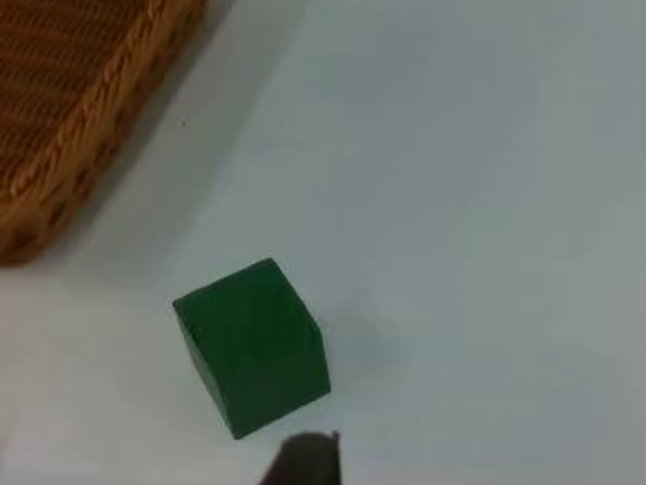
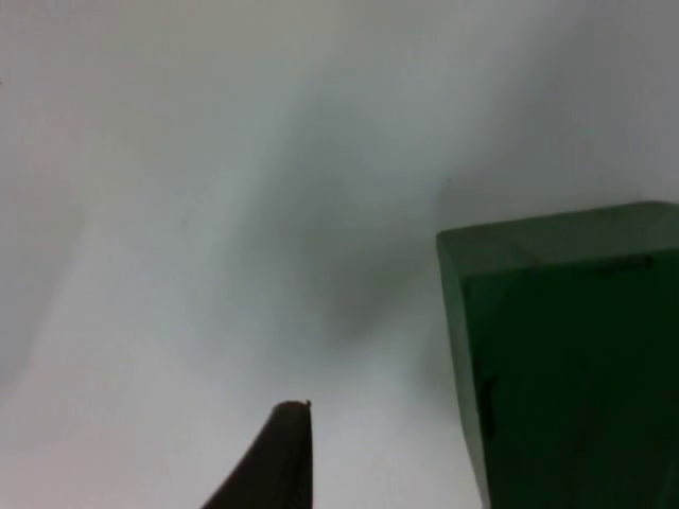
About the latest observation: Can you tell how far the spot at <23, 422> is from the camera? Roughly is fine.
16 cm
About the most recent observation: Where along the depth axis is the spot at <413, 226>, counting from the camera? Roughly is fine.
14 cm
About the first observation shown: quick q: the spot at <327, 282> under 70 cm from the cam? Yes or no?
Yes
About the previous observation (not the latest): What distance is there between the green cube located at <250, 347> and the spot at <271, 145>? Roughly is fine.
17 cm
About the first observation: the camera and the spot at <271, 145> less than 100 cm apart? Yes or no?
Yes
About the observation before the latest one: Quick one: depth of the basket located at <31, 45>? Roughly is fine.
61 cm
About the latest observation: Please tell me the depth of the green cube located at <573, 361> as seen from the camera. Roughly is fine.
10 cm
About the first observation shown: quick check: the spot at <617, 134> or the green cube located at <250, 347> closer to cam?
The green cube located at <250, 347>
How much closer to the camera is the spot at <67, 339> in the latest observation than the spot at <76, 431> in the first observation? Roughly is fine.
29 cm
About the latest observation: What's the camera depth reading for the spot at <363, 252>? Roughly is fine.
15 cm
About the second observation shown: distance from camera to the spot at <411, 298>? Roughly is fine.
15 cm
